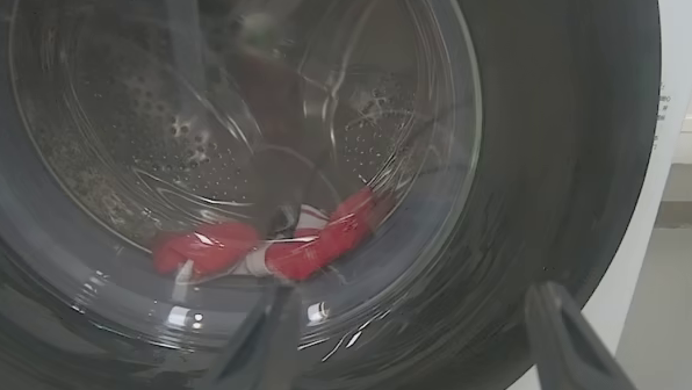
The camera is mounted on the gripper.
Could you estimate how far the point at (129, 362) is from the camera (cm)? Number only. Answer: 38.7
Work out whether the point at (19, 366) or the point at (628, 7) is the more distant one. Answer: point at (19, 366)
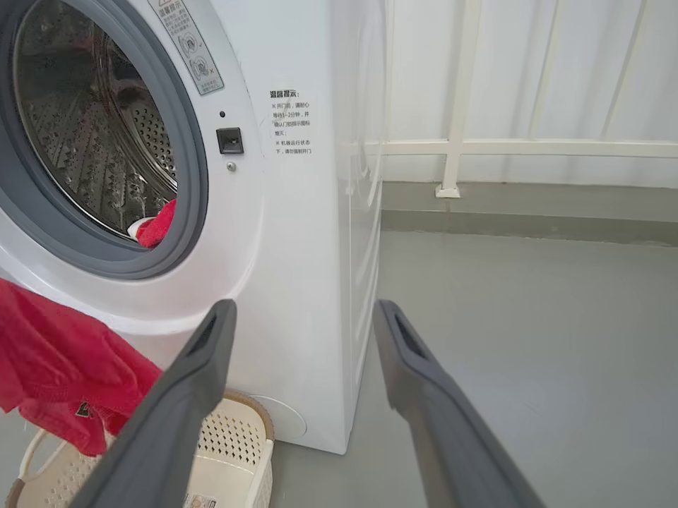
Could you estimate how far the point at (212, 248) is from the camera (cm)? Number only. Answer: 36.9
Work out whether the white railing near (548, 148) or the point at (640, 367) is the more distant one. Answer: white railing near (548, 148)
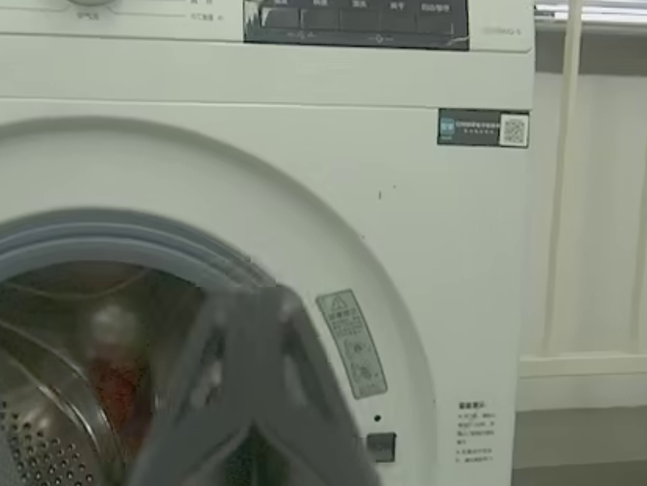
Could you estimate how far the point at (539, 395) is from the camera (cm)? Number only. Answer: 176.3
Work out whether the point at (173, 174) or the point at (126, 397) is the more distant one. Answer: point at (126, 397)
